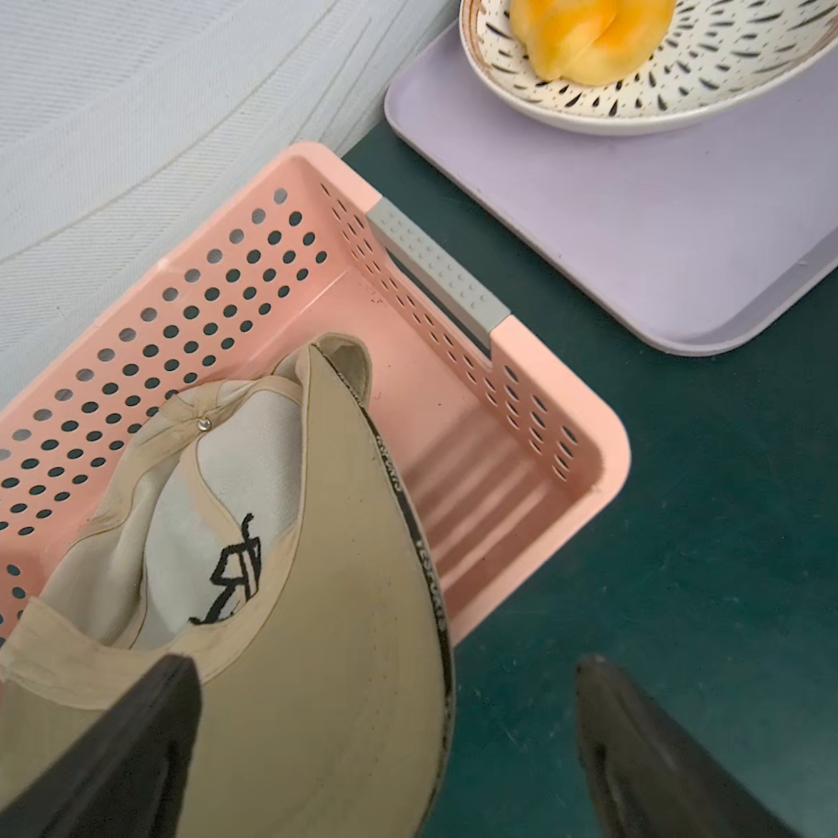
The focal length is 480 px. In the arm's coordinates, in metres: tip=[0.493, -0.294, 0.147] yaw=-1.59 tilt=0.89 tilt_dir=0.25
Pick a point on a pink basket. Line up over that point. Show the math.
Pink basket: at (508, 443)
Where the gripper would land: (421, 669)
Error right in the image ≈ 0.021 m
Error up in the image ≈ 0.084 m
Image right, in the arm's axes = (cos(yaw), sin(yaw)) = (cos(-1.59), sin(-1.59)) = (-0.019, -1.000)
Image up, in the arm's axes = (-sin(yaw), cos(yaw)) = (1.000, -0.019)
Move = error right · image right + error up · image up = 0.021 · (-0.019, -1.000) + 0.084 · (1.000, -0.019) = (0.084, -0.023) m
Target = tip + move = (0.493, -0.294) + (0.084, -0.023) = (0.577, -0.317) m
Length of the move = √(0.084² + (-0.023)²) = 0.087 m
Lined up before the move (within 0.02 m)? 0.087 ≥ 0.02, so no
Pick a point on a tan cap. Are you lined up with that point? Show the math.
Tan cap: at (327, 667)
Where the gripper would land: (421, 669)
Error right in the image ≈ -0.031 m
Error up in the image ≈ -0.002 m
Image right, in the arm's axes = (cos(yaw), sin(yaw)) = (cos(-1.59), sin(-1.59)) = (-0.019, -1.000)
Image up, in the arm's axes = (-sin(yaw), cos(yaw)) = (1.000, -0.019)
Move = error right · image right + error up · image up = -0.031 · (-0.019, -1.000) + (-0.002) · (1.000, -0.019) = (-0.001, 0.031) m
Target = tip + move = (0.493, -0.294) + (-0.001, 0.031) = (0.492, -0.263) m
Length of the move = √((-0.001)² + 0.031²) = 0.031 m
Lined up (within 0.02 m)? 0.031 ≥ 0.02, so no
